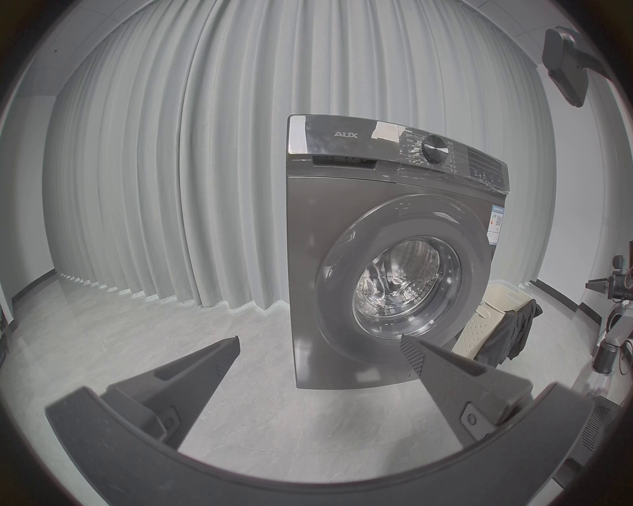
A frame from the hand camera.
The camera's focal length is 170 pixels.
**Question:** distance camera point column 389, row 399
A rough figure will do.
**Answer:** Approximately 50 centimetres.

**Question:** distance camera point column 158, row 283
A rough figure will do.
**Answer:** Approximately 92 centimetres.

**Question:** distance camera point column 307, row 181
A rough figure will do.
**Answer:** Approximately 31 centimetres.

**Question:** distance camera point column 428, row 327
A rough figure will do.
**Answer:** Approximately 42 centimetres.

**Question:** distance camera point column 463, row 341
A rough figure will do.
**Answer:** Approximately 46 centimetres.

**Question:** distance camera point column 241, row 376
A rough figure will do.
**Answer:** Approximately 59 centimetres.

